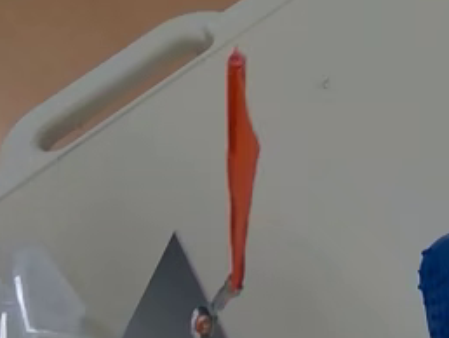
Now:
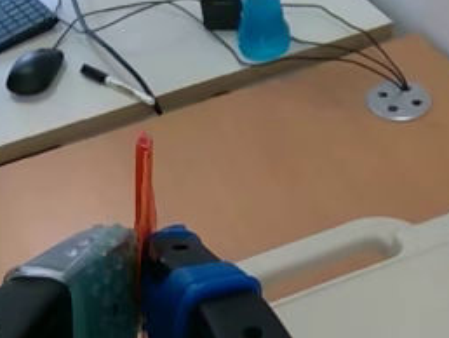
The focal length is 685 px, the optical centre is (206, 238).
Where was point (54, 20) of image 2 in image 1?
out of view
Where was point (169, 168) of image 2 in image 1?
out of view
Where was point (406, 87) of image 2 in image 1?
out of view
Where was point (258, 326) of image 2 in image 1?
on the gripper
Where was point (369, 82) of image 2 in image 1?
out of view
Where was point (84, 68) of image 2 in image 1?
out of view
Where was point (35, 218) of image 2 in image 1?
out of view
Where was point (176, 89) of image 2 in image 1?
out of view
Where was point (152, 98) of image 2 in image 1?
out of view
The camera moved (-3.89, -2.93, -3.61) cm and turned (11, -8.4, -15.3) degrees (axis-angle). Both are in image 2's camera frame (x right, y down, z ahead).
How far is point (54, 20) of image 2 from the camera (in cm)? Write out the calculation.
Same point in image 1: out of view, so can't triangulate
Depth by eye ≈ 101.8 cm
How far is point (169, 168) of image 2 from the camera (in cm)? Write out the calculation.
Same point in image 1: out of view, so can't triangulate
Depth by eye ≈ 79.9 cm
